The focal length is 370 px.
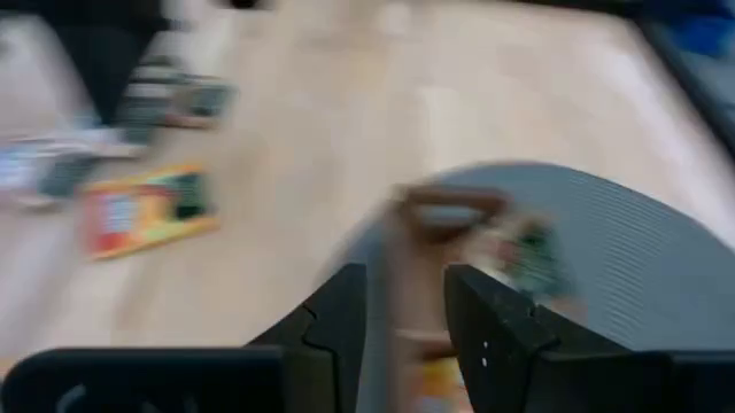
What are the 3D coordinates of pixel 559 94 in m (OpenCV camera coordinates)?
(0.205, -0.122, 0.399)

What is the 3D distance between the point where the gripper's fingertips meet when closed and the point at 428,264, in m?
0.143

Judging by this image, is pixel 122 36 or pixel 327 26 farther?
pixel 327 26

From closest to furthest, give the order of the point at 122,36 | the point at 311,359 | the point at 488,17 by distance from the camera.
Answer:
the point at 311,359 < the point at 122,36 < the point at 488,17

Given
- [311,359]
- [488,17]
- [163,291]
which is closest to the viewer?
[311,359]

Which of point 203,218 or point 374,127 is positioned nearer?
point 203,218

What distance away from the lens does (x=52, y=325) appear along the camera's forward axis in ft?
0.707

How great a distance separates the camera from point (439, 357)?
18.7 centimetres

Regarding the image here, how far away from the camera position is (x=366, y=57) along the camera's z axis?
0.402m

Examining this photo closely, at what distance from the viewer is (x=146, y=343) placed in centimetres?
21.5

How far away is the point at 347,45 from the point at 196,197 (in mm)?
243

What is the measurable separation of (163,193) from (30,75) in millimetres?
196

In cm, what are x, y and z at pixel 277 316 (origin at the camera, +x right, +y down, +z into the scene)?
(-5.8, 6.8, 23.2)

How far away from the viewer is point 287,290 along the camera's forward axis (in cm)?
24.3

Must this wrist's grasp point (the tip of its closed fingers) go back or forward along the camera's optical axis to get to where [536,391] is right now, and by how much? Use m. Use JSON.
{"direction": "back", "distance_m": 0.051}

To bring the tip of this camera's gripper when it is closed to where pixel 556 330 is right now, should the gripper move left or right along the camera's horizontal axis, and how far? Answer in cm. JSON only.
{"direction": "right", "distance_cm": 2.2}

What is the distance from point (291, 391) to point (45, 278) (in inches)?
10.87

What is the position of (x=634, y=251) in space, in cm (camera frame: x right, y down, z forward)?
(20.5, 3.4, 28.6)

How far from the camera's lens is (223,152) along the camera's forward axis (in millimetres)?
306

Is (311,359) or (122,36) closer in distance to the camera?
(311,359)

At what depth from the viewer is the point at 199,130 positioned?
1.037 feet

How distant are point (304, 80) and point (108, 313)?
25.7 cm

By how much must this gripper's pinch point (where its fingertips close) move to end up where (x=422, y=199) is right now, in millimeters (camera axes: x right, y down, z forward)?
(20, -24, 110)

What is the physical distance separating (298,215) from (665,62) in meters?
0.489

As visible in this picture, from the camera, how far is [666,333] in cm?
24.9

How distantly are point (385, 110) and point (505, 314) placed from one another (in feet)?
1.004

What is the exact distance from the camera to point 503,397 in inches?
2.76
